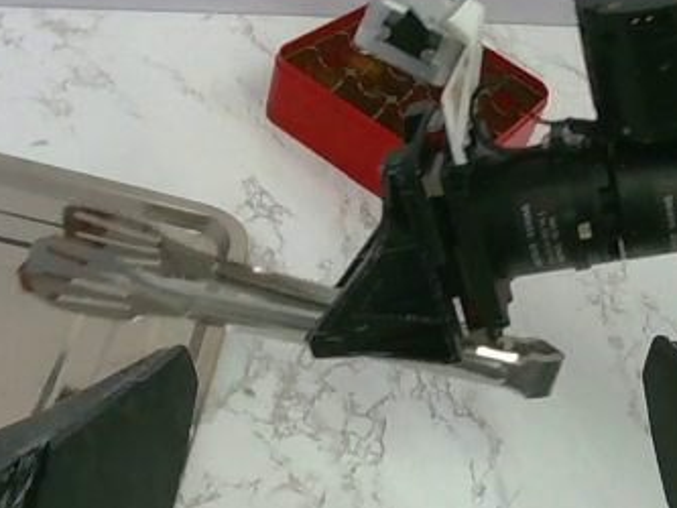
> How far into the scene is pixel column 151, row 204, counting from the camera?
57.2cm.
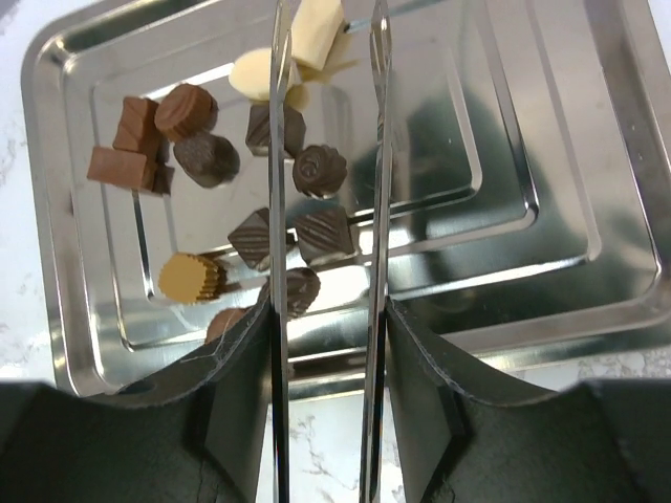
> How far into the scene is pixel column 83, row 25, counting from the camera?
26.6cm.
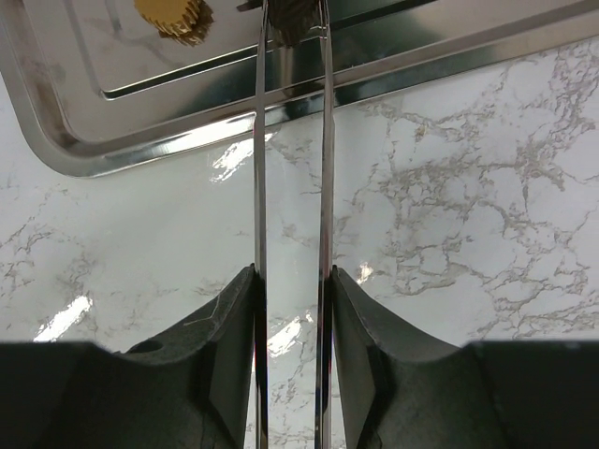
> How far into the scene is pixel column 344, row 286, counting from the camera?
11.9cm.
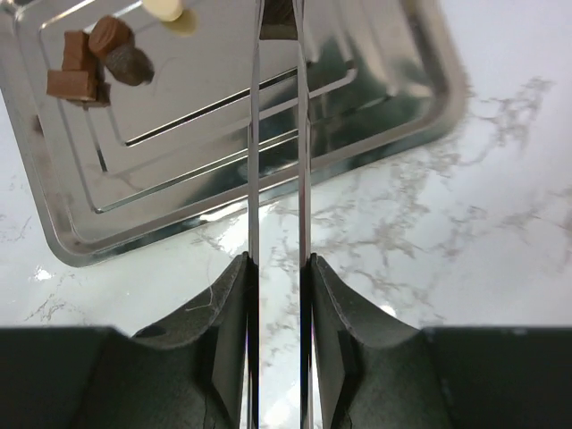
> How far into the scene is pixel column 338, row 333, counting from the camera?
7.2cm.
